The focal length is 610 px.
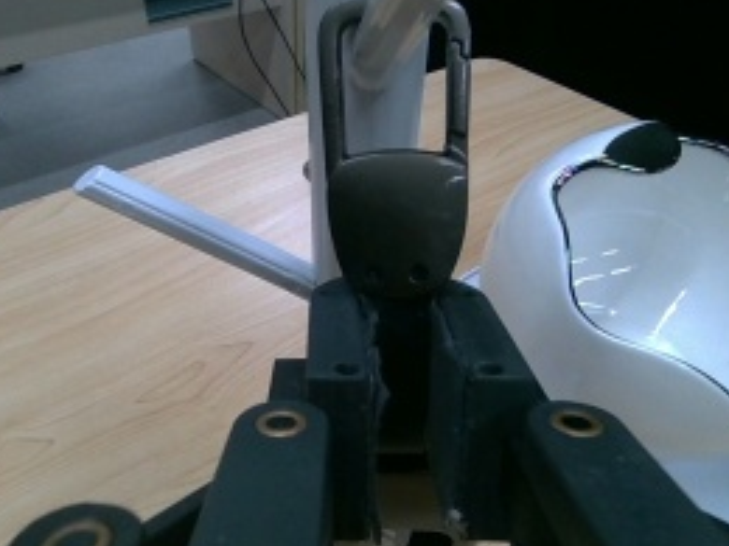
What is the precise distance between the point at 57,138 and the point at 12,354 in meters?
1.533

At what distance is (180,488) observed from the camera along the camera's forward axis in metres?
0.238

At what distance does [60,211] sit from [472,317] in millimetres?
352

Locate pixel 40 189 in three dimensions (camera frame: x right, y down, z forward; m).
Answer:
(-0.781, -0.203, 1.428)

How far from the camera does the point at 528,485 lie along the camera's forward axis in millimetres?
74

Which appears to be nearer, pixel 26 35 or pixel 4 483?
pixel 4 483

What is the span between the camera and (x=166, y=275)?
334 millimetres

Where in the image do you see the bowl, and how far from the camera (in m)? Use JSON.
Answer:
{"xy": [534, 239], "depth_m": 0.214}

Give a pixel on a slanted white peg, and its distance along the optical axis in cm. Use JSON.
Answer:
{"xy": [410, 1], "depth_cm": 8.5}

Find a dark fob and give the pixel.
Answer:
(402, 225)

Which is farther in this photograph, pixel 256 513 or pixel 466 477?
pixel 466 477

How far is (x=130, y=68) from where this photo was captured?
6.426 feet

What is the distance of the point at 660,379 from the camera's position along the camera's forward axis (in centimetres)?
19.5

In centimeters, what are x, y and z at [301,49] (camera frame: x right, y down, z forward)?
(-16.0, -56.1, 153.4)

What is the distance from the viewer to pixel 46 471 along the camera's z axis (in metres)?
0.240

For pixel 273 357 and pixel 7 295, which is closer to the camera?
pixel 273 357

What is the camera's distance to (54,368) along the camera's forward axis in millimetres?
280

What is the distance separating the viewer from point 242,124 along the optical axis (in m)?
1.705

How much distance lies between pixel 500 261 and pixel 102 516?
0.627 ft

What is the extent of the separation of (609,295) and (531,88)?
0.310 m
